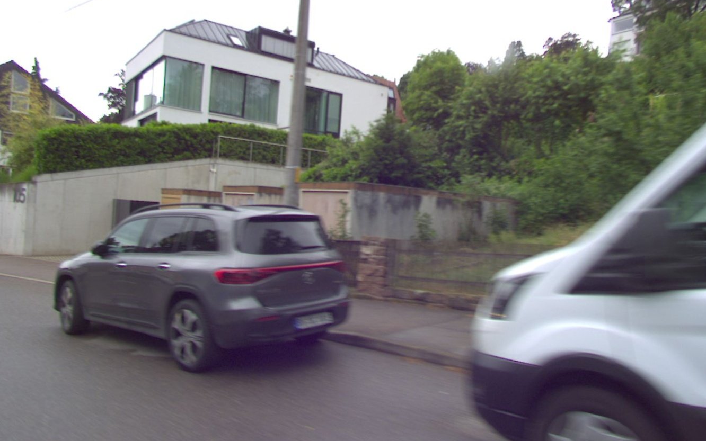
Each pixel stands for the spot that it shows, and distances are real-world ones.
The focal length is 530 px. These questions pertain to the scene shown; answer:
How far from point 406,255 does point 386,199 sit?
4.24 metres

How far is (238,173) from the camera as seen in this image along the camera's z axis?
2313 cm

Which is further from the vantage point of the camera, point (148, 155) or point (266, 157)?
point (266, 157)

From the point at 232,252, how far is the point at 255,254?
0.23m

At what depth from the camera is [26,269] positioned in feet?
53.6

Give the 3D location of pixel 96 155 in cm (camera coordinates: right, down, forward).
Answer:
(-992, -245, 2085)

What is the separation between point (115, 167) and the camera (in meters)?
21.2

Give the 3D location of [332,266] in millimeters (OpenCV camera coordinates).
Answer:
(-222, 482, 5714)

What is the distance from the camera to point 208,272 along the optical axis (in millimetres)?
5192

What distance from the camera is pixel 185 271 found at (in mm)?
5413

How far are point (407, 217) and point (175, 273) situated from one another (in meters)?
8.67

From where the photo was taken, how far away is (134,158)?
21605 mm

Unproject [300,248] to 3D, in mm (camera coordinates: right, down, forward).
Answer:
(-526, 275, 5406)

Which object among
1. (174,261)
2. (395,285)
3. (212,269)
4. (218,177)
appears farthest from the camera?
(218,177)

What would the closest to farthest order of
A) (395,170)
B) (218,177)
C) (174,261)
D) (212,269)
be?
1. (212,269)
2. (174,261)
3. (395,170)
4. (218,177)

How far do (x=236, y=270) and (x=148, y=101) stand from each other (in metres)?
52.9

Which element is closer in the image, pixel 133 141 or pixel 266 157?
pixel 133 141

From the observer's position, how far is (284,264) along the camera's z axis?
17.2ft

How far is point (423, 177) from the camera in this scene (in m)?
20.0

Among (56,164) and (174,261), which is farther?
(56,164)

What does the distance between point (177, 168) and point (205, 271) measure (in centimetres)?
1829

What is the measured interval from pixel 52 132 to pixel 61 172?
1471mm

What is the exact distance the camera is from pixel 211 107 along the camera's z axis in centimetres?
3045
